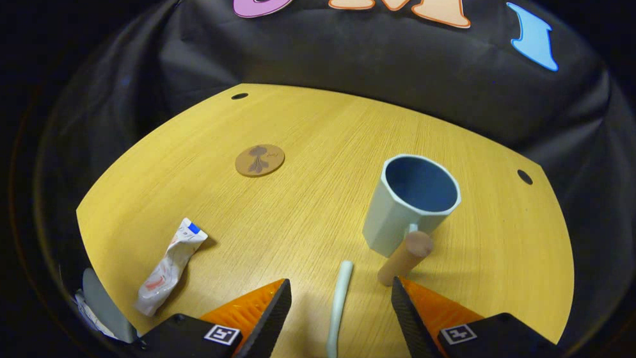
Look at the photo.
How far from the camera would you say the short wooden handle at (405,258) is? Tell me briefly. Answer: It's about 12.2 cm away.
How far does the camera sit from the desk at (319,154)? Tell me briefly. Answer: About 36.0 cm from the camera.
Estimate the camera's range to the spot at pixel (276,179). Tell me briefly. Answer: About 31.1 cm from the camera.
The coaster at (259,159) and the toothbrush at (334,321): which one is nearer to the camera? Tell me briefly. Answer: That would be the toothbrush.
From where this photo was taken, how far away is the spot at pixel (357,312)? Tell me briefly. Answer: The spot at pixel (357,312) sits about 16.3 cm away.
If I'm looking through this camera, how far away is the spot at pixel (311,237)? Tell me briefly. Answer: 23.3 cm from the camera.
